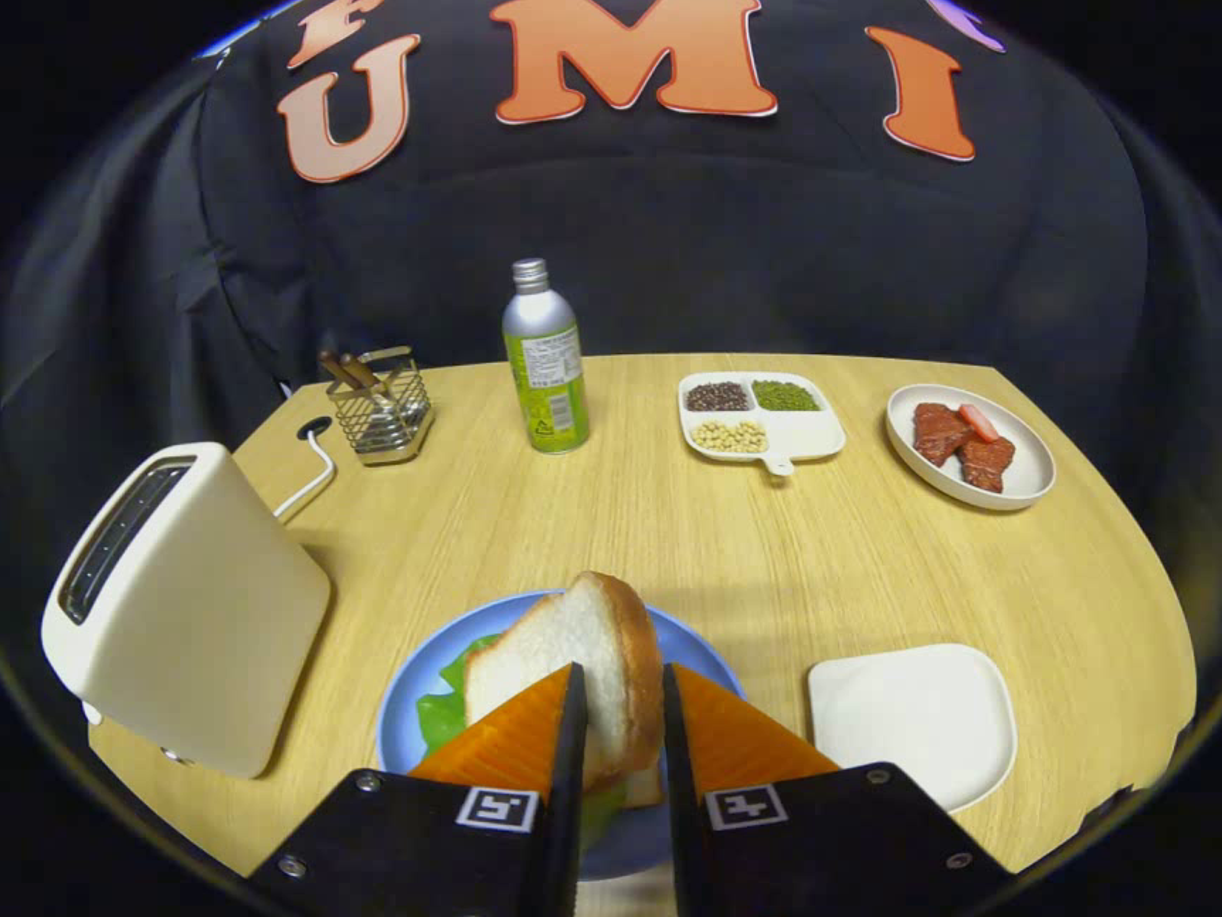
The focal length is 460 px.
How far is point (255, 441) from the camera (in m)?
0.515
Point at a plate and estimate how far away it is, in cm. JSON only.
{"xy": [803, 432], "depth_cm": 43.1}
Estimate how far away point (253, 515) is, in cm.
21.7
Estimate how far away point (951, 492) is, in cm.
34.6
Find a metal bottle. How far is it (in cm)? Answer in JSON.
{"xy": [537, 316], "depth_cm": 35.5}
